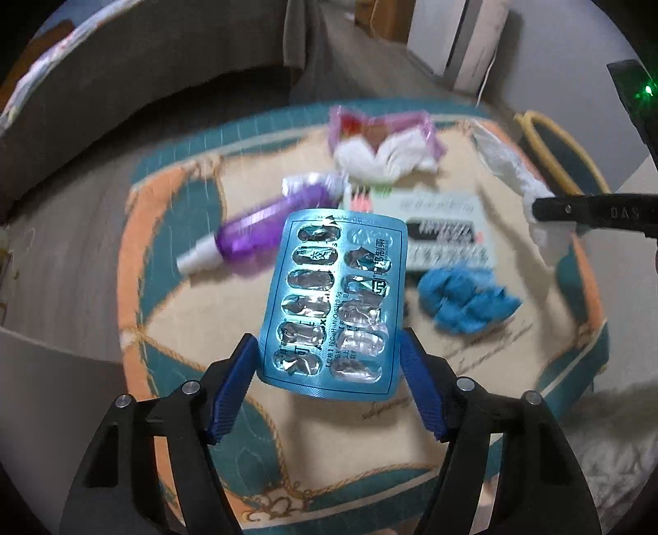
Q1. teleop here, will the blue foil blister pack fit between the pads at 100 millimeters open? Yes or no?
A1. yes

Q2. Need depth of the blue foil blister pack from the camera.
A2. 112 millimeters

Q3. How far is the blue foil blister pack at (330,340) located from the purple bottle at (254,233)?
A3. 106 millimeters

